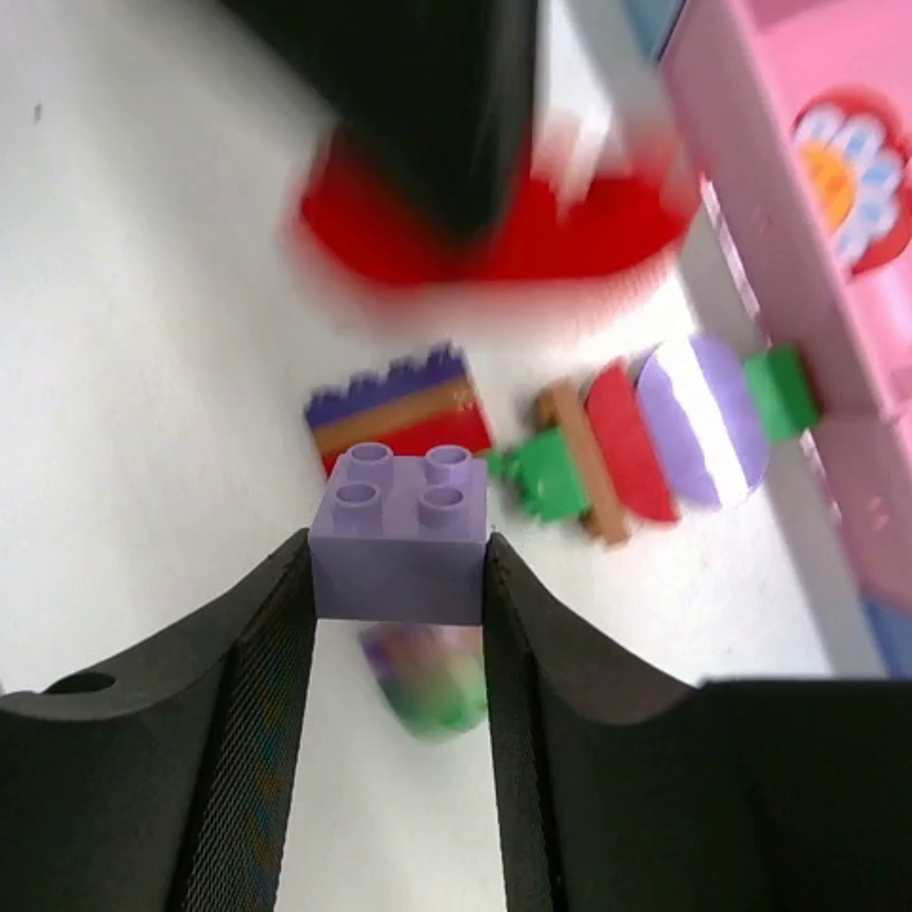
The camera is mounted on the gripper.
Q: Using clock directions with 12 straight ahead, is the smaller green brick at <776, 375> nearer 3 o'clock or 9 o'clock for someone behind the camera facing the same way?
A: 3 o'clock
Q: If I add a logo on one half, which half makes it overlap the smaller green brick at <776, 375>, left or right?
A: right
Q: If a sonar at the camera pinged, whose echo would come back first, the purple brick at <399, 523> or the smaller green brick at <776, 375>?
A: the purple brick
